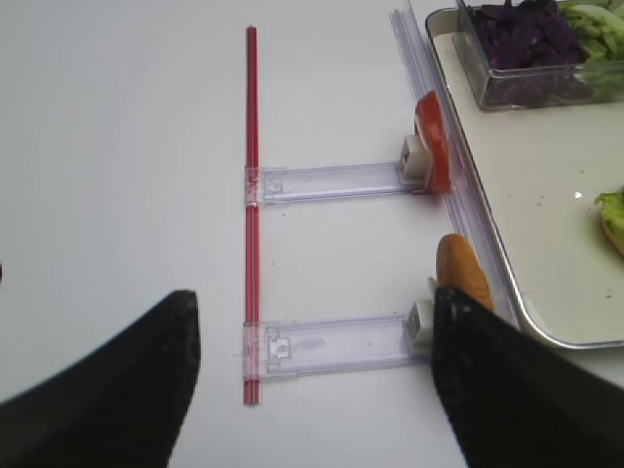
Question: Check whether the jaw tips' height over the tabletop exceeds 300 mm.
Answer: no

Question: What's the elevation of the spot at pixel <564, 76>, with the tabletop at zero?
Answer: 34 mm

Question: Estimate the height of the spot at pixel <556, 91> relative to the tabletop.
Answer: 18 mm

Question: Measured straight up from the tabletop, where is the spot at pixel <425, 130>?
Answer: 56 mm

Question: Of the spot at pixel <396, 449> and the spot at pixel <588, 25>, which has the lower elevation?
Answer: the spot at pixel <396, 449>

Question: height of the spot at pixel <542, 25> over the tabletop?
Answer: 39 mm

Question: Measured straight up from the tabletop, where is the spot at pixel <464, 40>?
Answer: 17 mm

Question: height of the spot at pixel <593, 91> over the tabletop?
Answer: 15 mm

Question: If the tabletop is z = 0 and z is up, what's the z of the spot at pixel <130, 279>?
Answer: 0 mm

